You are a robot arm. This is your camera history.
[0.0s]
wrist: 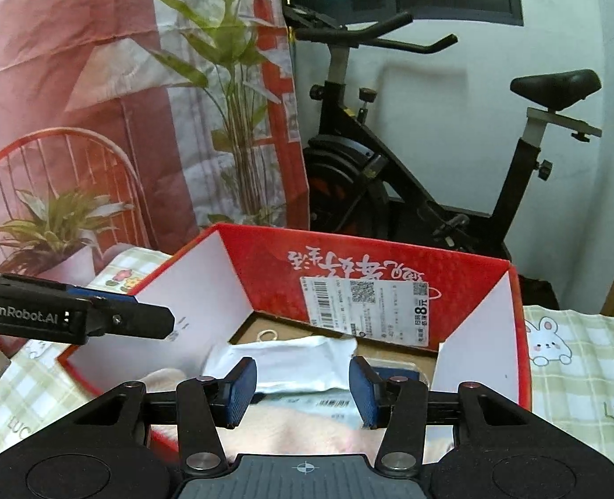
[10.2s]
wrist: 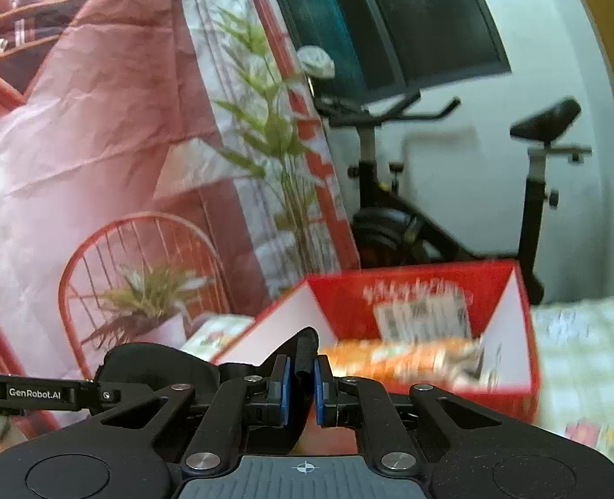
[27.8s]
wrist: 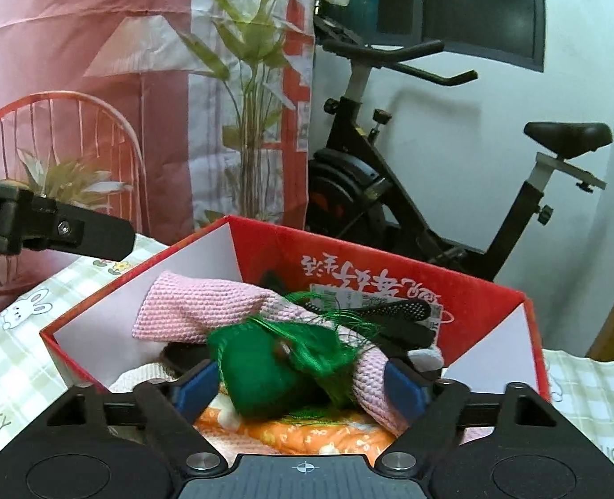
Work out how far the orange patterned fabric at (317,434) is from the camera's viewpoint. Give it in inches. Around 5.9 in
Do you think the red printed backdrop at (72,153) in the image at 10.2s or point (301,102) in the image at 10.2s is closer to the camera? The red printed backdrop at (72,153) in the image at 10.2s
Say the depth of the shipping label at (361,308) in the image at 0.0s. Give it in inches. Around 12.9 in
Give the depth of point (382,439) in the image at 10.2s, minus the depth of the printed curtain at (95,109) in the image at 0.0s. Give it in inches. -17.4 in
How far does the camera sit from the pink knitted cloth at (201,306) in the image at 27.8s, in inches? Around 9.3 in
